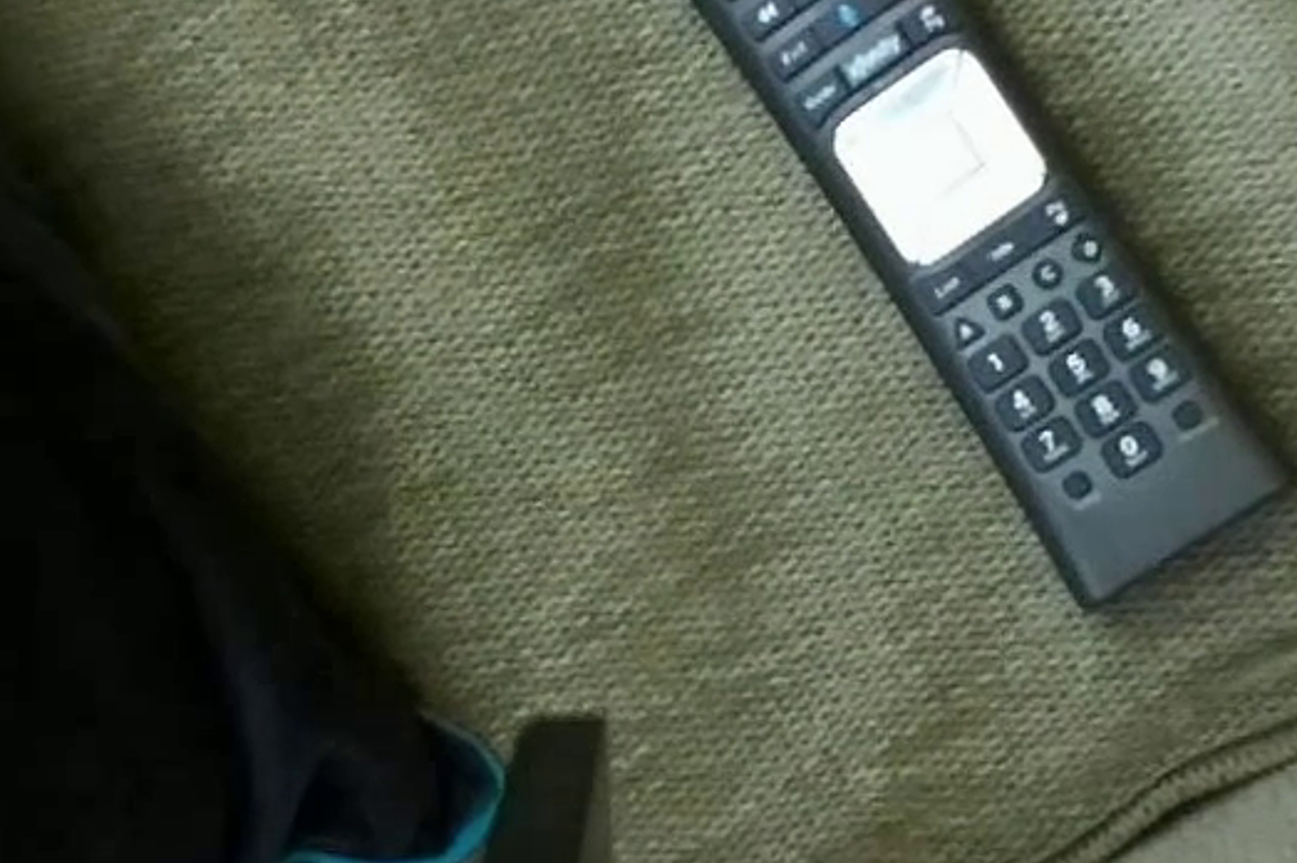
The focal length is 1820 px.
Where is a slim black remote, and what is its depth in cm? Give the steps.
Position in the image: (938, 162)
Endpoints: (848, 220), (1029, 103)
Size in pixels = sqrt((1029 - 848)^2 + (220 - 103)^2) = 216 px
Actual size ≈ 4.3 cm
Depth = focal length * actual size / size in pixels = 1820 * 4.3 / 216 = 36.2 cm
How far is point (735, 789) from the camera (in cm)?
40.8
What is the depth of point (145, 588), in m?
0.343
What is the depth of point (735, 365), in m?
0.393
